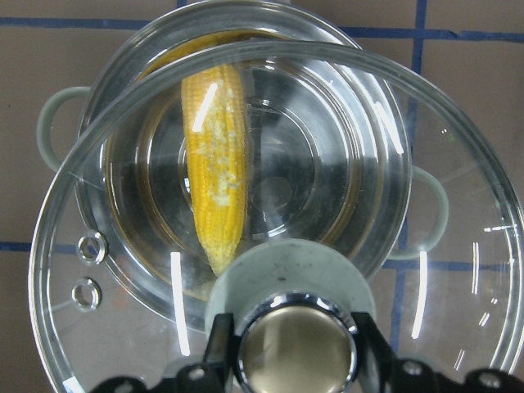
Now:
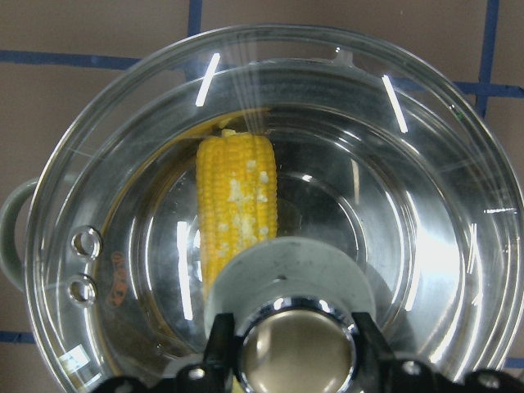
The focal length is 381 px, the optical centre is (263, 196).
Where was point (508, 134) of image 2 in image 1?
[441, 71]
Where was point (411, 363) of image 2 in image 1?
on the gripper
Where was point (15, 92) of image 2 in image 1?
[45, 51]
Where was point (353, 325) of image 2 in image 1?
moved
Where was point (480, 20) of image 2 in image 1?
out of view
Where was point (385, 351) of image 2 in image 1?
on the gripper
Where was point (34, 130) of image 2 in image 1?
[60, 80]
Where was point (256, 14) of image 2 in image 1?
out of view
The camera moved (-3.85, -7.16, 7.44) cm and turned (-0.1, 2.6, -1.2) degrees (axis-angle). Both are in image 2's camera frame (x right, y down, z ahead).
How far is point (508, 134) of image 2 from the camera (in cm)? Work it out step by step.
Match in image 1: (441, 71)
Lens distortion: small
Without the rotation = (441, 71) rotated by (0.1, -2.6, 1.2) degrees = (423, 76)
Shift in x = 423 - 508 = -85 px
Pixels from centre = 423 - 263 = 160 px
Depth = (focal length × move right - pixels from centre × move ahead) / shift = (381 × (-3.85) - 160 × 7.44) / (-85) = (-1466.85 - 1190.4) / (-85) = -2657.25 / (-85) = 31.3 cm
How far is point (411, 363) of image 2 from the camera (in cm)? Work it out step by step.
Match in image 1: it moves with the camera, so can't triangulate
Depth by eye ≈ 11.2 cm
